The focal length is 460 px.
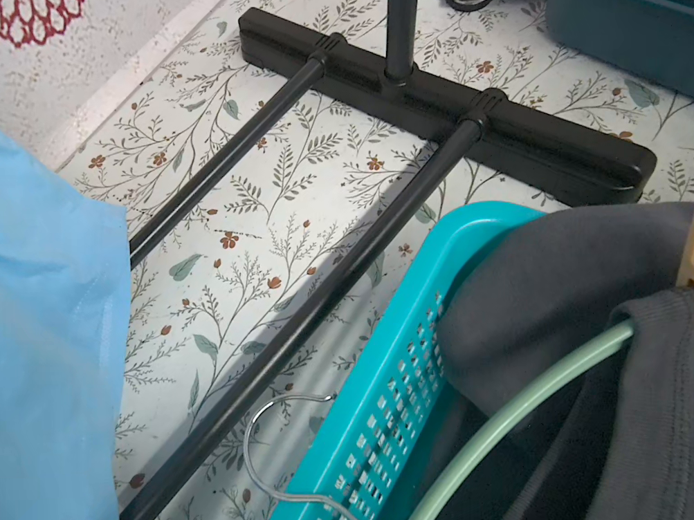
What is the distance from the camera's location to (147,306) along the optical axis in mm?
364

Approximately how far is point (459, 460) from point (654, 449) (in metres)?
0.069

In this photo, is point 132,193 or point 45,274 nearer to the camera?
point 45,274

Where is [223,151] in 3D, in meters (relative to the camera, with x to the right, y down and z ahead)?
(-0.116, -0.093, 0.417)

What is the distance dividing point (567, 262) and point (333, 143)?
0.835 feet

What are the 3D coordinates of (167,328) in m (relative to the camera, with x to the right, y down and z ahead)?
(-0.147, 0.052, 0.353)

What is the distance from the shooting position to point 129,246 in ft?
1.169

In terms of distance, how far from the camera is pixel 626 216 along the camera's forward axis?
0.241m

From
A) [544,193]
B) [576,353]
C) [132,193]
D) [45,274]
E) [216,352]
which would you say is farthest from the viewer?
[132,193]

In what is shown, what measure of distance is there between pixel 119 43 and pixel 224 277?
12.07 inches

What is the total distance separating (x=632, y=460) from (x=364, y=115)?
1.105 ft

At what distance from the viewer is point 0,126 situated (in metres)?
0.408

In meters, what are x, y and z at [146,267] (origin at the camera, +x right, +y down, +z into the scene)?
(-0.179, 0.006, 0.384)

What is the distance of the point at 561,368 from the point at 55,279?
0.966 ft

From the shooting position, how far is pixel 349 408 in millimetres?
213

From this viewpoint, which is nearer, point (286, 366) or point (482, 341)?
point (482, 341)

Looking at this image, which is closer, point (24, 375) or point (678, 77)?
point (24, 375)

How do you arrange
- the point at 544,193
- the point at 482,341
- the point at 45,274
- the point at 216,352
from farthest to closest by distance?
the point at 544,193 → the point at 216,352 → the point at 45,274 → the point at 482,341

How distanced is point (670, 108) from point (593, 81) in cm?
5.7

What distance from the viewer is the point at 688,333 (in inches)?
8.30

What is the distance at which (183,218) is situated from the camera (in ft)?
1.324

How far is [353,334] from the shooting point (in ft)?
1.129

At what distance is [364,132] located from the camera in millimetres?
443
